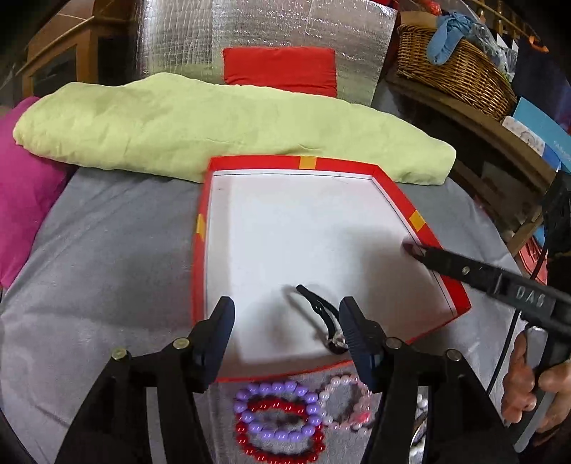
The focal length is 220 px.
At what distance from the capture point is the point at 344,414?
0.412 feet

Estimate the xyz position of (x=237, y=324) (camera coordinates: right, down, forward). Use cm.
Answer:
(-3.9, 6.5, 16.6)

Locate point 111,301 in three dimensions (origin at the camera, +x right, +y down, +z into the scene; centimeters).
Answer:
(-16.3, 5.3, 15.3)

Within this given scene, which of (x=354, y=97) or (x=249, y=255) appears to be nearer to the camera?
(x=249, y=255)

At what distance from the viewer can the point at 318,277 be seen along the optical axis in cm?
20.2

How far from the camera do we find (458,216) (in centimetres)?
34.9

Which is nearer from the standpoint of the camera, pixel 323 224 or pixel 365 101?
pixel 323 224

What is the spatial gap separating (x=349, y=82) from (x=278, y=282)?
2.898 ft

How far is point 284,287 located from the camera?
0.193 m

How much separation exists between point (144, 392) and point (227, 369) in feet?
0.307

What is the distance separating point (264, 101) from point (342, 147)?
0.150 meters

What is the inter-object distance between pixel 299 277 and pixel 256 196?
123 millimetres

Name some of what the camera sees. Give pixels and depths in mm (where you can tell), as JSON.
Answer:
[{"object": "red box", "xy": [200, 228], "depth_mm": 191}, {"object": "black clip bracelet", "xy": [321, 314]}, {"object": "wicker basket", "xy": [453, 60]}, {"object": "green folded blanket", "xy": [214, 121], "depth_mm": 248}, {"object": "red cushion", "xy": [280, 69], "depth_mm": 570}]

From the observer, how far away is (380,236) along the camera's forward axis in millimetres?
250

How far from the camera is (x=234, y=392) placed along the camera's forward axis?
0.133 m

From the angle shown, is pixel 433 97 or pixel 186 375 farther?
pixel 433 97

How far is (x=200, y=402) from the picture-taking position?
121 millimetres

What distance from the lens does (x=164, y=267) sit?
191mm
